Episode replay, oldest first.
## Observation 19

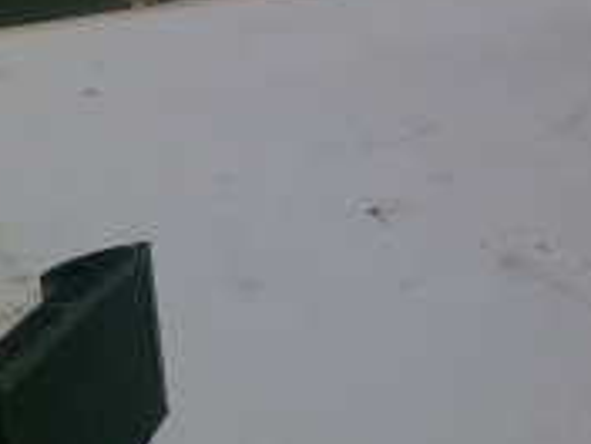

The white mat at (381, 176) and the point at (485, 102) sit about 10.0 centimeters from each other.
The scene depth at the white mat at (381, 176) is 28.0 centimeters.
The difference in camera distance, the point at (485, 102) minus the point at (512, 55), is -6.6 centimeters.
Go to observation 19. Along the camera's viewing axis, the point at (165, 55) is 38.6 centimeters out.
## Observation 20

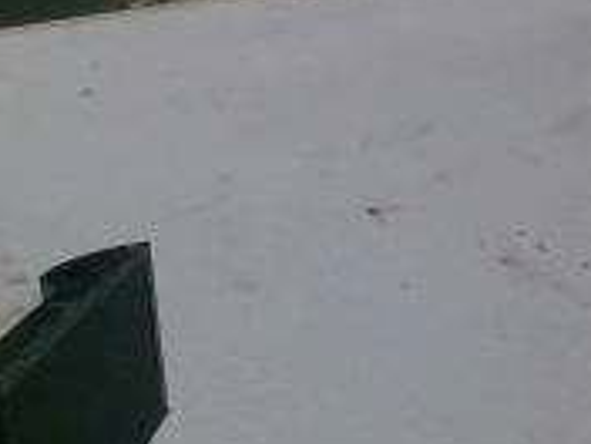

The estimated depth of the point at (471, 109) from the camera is 34.3 centimeters.
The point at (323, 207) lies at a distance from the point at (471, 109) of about 12.2 centimeters.
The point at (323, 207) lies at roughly 25.8 centimeters from the camera.
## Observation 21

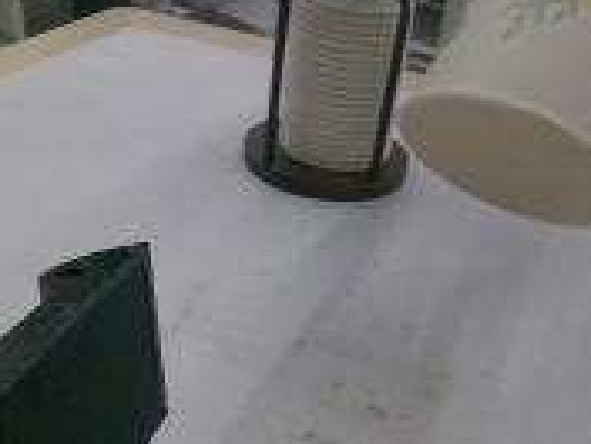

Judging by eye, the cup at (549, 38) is 17.6 centimeters from the camera.
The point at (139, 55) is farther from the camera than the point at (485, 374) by 30.7 centimeters.
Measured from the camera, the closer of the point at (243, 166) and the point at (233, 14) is the point at (243, 166).
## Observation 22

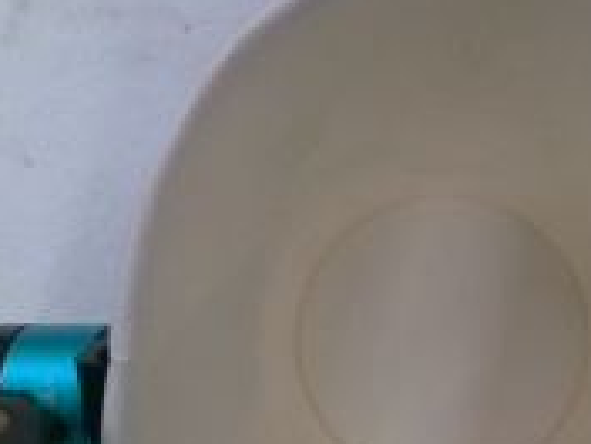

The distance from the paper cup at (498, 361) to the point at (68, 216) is 10.2 centimeters.
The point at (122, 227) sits 16.9 centimeters from the camera.
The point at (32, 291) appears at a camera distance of 16.8 centimeters.
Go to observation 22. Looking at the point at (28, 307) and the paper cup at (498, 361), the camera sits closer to the paper cup at (498, 361).
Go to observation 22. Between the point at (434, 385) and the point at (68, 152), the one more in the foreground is the point at (434, 385).
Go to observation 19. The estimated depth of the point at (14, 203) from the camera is 25.5 centimeters.
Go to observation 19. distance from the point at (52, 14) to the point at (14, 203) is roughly 96.9 centimeters
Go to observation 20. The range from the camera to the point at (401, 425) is 17.0 centimeters.
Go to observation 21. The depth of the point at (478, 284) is 38.0 centimeters.
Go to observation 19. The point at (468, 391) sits 18.0 centimeters from the camera.
